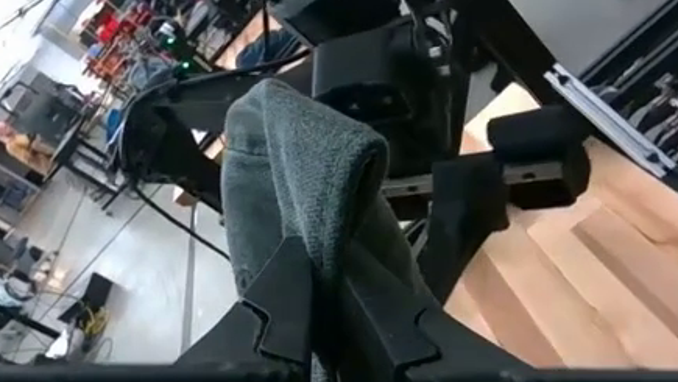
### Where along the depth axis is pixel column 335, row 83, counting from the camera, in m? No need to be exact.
Maybe 0.26 m.

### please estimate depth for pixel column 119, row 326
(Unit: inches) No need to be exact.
Looks like 152 in.

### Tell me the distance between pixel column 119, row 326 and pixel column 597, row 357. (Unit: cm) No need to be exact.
The distance is about 402 cm.

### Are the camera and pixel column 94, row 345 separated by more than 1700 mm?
yes

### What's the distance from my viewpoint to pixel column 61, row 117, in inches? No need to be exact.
139 in, roughly.

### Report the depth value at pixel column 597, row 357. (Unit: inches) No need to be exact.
Roughly 19 in from the viewpoint.

